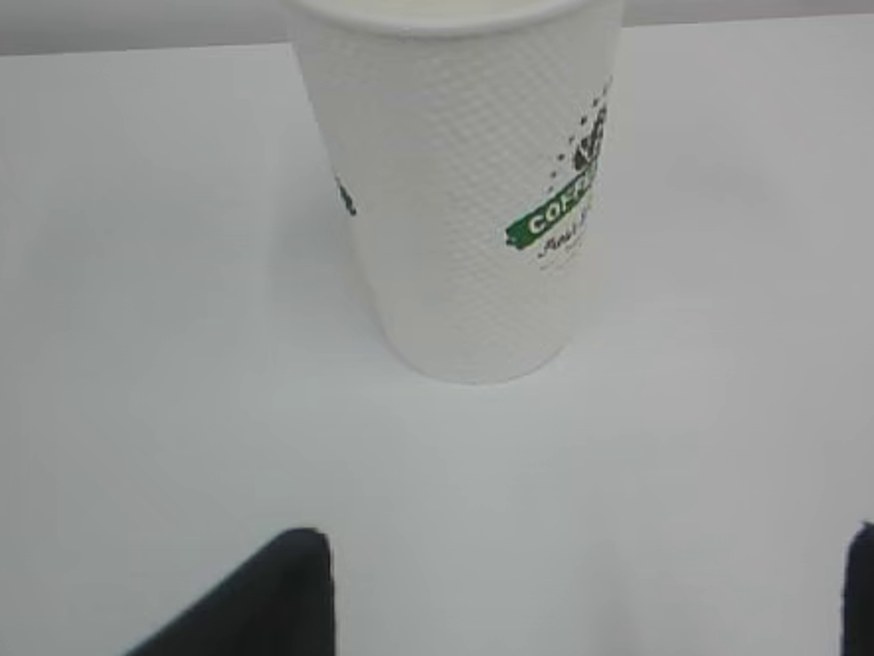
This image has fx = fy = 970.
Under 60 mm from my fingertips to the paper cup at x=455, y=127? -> No.
